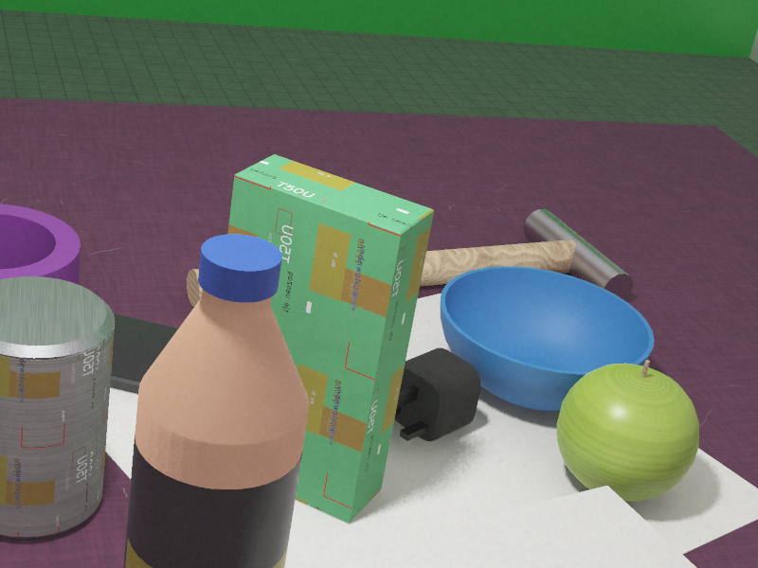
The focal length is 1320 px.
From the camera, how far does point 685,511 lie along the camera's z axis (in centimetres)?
74.9

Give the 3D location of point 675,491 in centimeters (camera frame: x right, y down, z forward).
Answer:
(17.1, 12.0, 76.5)

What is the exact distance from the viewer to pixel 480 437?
2.571ft

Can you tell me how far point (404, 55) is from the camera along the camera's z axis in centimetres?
387.3

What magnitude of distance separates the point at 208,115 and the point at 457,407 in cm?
51.7

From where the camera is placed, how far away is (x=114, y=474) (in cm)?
69.9

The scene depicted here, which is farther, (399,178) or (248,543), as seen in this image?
(399,178)

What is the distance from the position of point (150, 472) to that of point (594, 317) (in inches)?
17.31

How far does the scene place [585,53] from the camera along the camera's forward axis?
4.186 meters

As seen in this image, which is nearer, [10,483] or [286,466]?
[286,466]

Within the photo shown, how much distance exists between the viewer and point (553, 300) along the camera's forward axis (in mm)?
888

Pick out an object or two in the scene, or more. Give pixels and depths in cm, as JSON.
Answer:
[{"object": "bowl", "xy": [538, 331], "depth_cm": 88.5}, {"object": "bottle", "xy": [220, 425], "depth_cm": 48.8}]

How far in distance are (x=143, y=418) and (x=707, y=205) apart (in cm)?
78.3

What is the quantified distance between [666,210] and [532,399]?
0.418 metres

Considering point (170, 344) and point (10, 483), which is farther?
point (10, 483)

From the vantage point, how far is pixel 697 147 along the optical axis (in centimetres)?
131.3

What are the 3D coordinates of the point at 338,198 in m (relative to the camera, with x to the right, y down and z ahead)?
(-0.019, -0.041, 0.638)

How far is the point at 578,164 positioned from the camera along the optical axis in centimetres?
121.9
